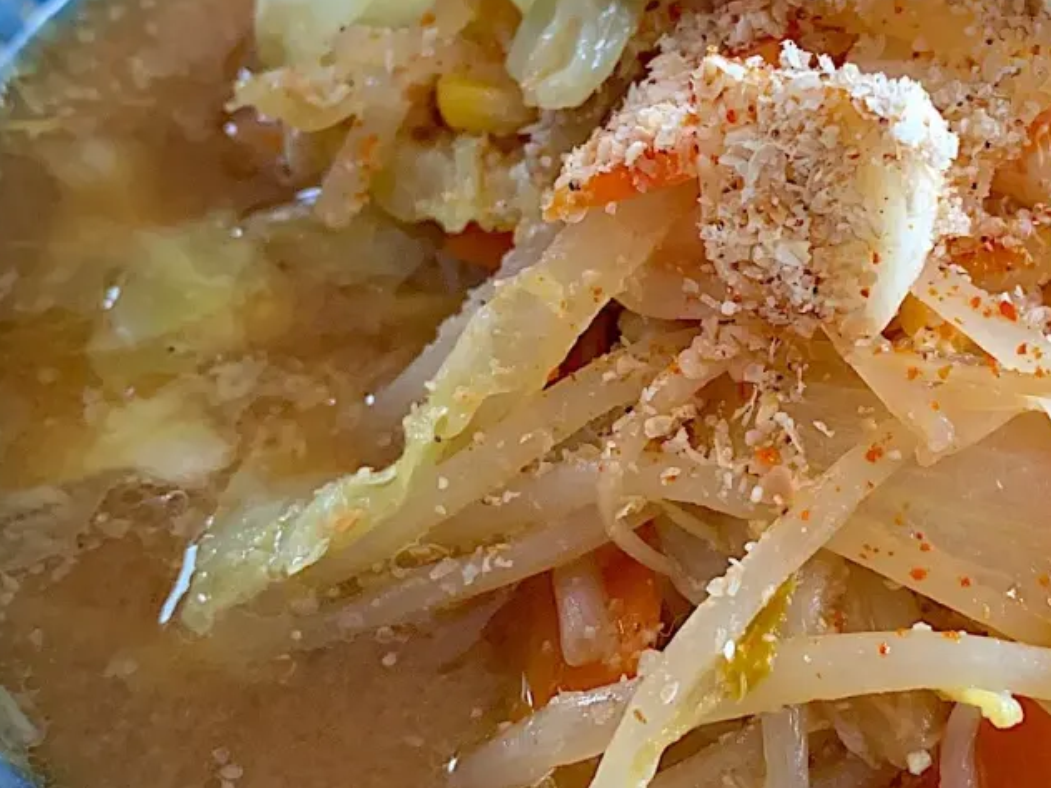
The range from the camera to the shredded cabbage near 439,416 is 22cm.
